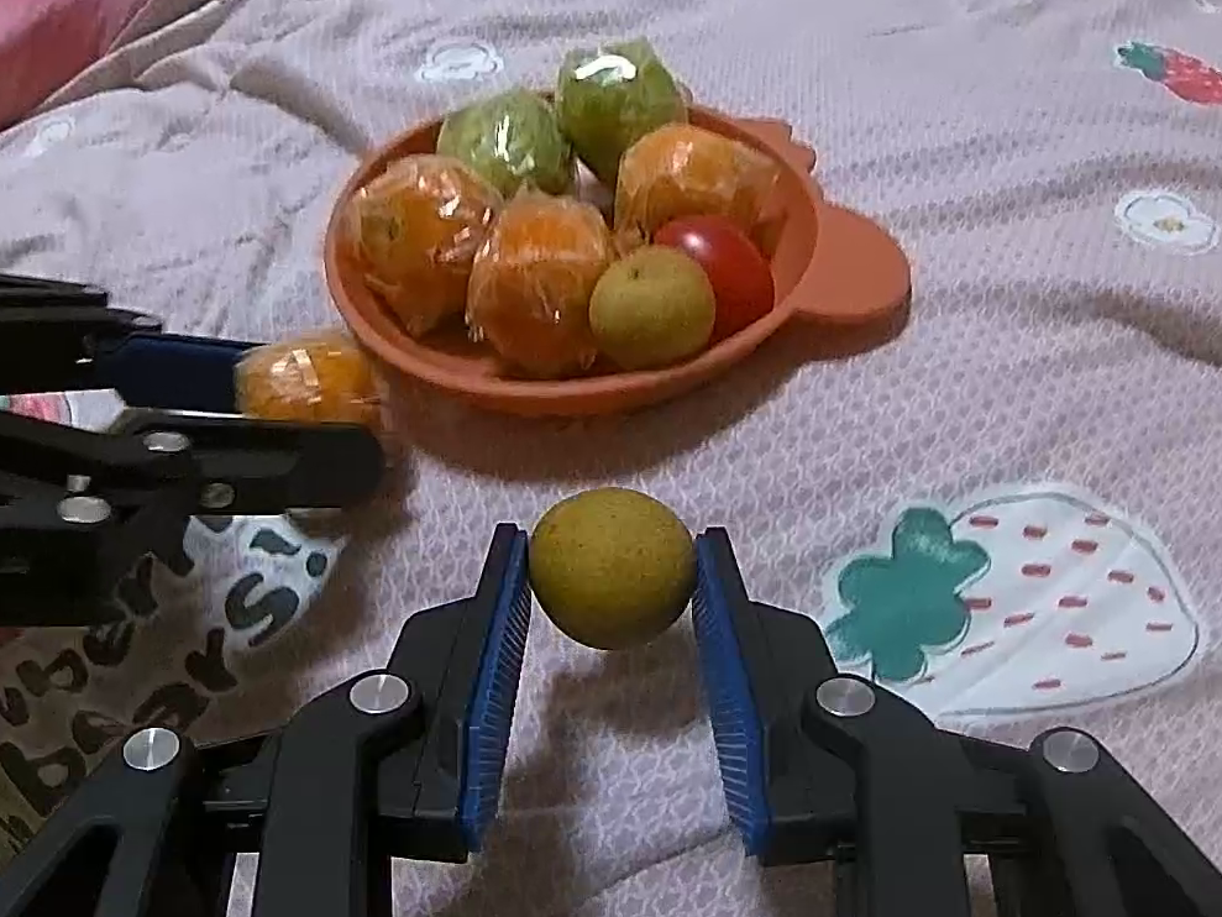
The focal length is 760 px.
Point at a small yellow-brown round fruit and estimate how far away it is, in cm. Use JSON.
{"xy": [613, 565], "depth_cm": 10.9}
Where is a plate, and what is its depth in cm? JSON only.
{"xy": [848, 281], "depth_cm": 16.6}
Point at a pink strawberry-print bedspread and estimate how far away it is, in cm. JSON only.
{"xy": [1113, 355], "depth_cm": 15.2}
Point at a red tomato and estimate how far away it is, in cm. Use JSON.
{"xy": [724, 268], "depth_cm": 16.4}
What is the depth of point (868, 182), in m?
0.212
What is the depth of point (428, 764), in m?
0.069
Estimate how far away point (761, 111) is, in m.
0.244
